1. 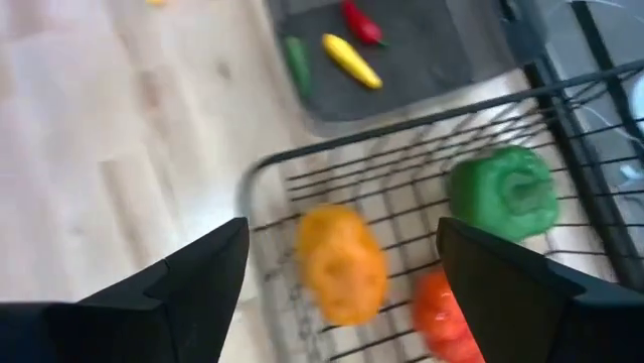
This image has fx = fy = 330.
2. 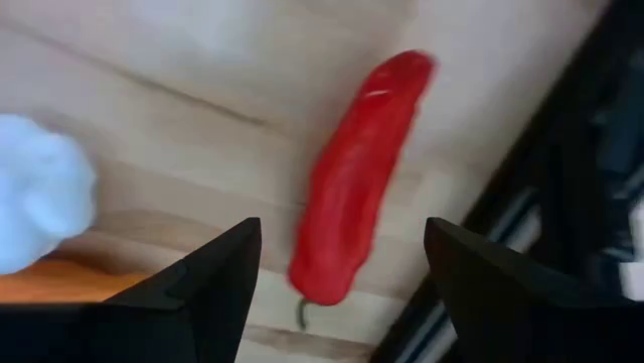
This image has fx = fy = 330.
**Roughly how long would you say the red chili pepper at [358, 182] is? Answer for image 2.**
4.5 inches

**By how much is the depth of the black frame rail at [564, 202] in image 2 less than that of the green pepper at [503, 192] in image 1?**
3.5 inches

